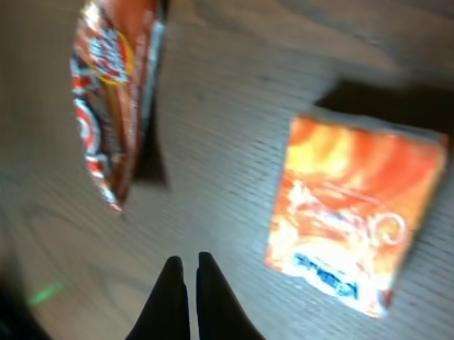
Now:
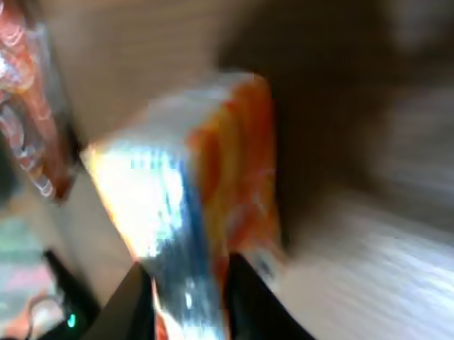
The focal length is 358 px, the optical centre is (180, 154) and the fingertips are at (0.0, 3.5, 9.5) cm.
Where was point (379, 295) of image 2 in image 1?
out of view
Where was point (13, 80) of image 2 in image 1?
[112, 69]
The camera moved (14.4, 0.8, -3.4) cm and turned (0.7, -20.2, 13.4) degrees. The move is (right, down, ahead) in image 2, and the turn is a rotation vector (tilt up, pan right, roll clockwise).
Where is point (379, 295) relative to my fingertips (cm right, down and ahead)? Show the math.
In image 1: out of view, so can't triangulate
Estimated depth ≈ 9.6 cm
Right of the camera = (x − centre x) × depth ÷ focal length = (379 − 180) × 9.6 ÷ 358 = 5.3 cm
Down from the camera = (y − centre y) × depth ÷ focal length = (295 − 154) × 9.6 ÷ 358 = 3.8 cm
Offset = (right, down, depth) − fingertips = (5.3, 3.8, 9.6) − (0.0, 3.5, 9.5) = (5.3, 0.3, 0.1) cm
Would closing now pinch that exact spot? no
